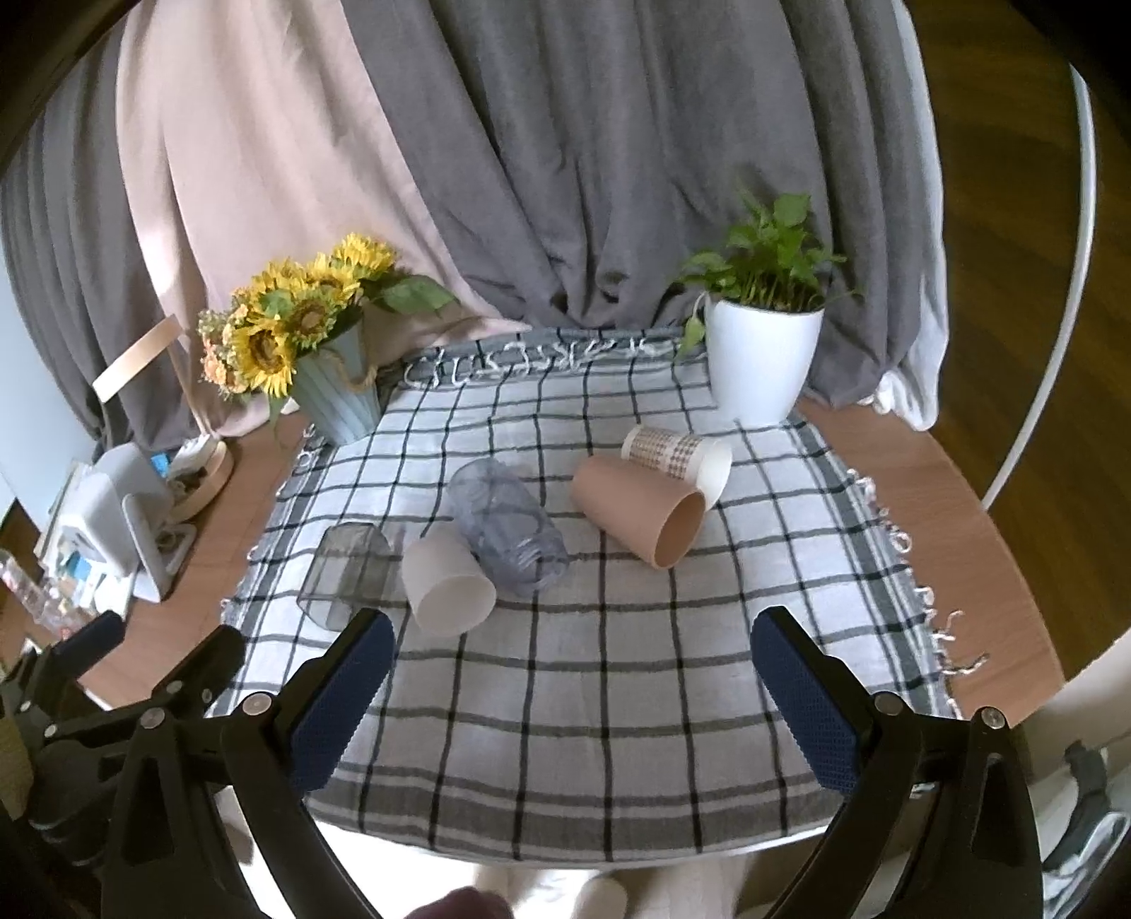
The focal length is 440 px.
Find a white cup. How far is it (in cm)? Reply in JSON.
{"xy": [449, 580], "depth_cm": 31.1}
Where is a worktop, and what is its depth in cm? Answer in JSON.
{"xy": [919, 481], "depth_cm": 40.3}
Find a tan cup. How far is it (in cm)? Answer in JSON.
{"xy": [640, 510], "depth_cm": 34.3}
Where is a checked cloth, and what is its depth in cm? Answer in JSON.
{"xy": [566, 707], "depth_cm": 29.2}
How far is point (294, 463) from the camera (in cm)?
56.9
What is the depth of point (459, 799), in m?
0.244
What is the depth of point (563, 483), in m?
0.463
